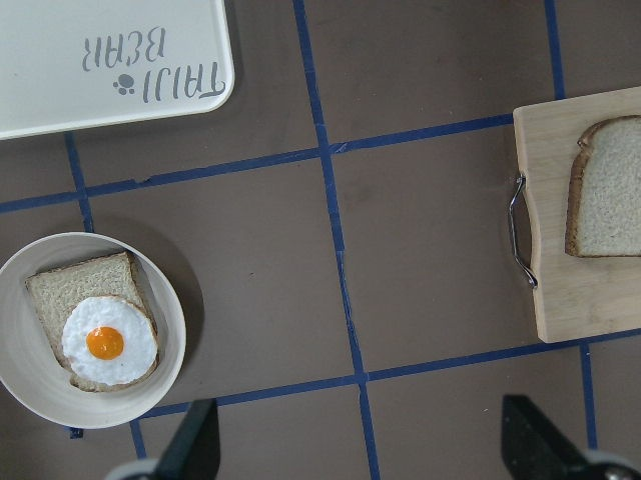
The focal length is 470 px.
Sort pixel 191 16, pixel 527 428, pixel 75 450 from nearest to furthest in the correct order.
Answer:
pixel 527 428 → pixel 191 16 → pixel 75 450

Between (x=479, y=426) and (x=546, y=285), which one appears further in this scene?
(x=479, y=426)

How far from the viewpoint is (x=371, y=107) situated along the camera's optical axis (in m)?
0.455

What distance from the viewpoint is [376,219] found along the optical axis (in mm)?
469

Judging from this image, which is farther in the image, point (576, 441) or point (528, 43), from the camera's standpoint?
point (576, 441)

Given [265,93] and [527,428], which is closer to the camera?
[527,428]

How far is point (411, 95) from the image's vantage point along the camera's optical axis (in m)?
0.454

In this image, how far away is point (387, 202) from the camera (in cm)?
46.7

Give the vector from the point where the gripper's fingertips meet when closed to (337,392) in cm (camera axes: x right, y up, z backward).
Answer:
(0.3, -10.3, -33.1)

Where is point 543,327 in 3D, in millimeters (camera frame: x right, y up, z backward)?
(223, -89, -472)

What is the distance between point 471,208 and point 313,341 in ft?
0.689

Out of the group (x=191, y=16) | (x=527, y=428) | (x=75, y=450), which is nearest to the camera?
(x=527, y=428)

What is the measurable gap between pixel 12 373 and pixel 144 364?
0.135 metres

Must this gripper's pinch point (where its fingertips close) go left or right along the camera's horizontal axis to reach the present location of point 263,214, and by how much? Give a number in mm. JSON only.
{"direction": "left", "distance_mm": 71}

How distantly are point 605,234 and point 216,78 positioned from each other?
0.403m

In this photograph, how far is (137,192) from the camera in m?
0.462

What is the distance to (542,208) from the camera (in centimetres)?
45.5

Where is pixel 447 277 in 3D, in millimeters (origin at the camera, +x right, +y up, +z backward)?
(127, -38, -477)

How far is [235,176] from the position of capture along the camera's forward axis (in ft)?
1.515

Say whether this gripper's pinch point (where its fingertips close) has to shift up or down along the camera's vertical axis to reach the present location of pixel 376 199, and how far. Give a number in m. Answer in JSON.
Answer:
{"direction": "up", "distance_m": 0.098}

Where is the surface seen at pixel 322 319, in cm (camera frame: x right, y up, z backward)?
(-0.1, -8.2, -48.1)

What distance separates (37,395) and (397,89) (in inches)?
18.50

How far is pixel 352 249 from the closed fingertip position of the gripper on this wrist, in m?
0.317

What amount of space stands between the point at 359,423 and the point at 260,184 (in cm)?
27.2

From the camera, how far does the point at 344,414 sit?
494 mm

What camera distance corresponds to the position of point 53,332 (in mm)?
456

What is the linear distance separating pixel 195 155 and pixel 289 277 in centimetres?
15.3
